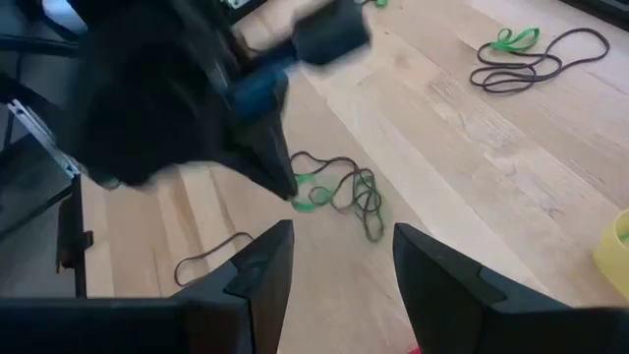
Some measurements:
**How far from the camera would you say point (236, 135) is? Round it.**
18 cm

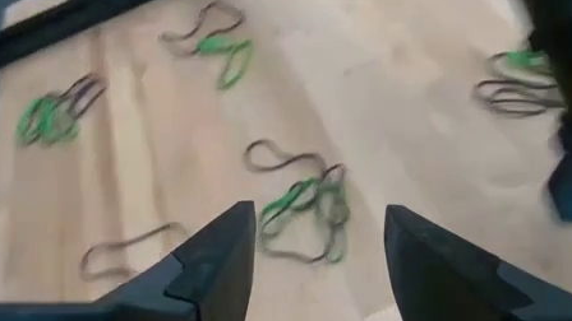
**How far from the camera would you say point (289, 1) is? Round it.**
56 cm

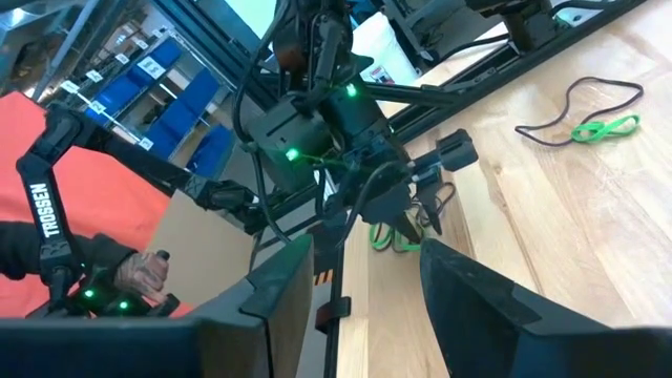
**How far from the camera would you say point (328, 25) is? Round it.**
29 cm

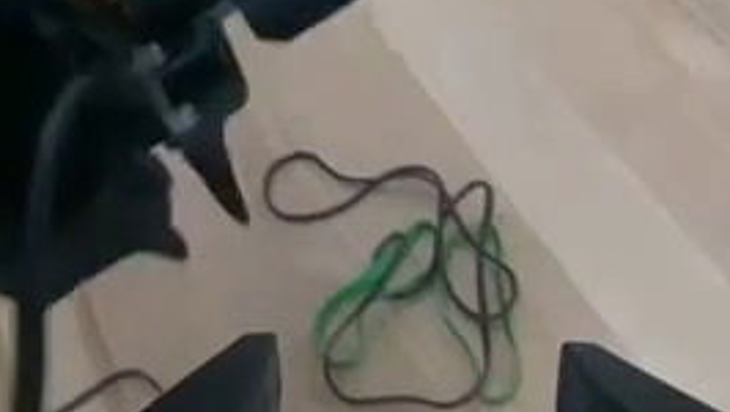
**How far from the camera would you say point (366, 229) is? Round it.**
39 cm

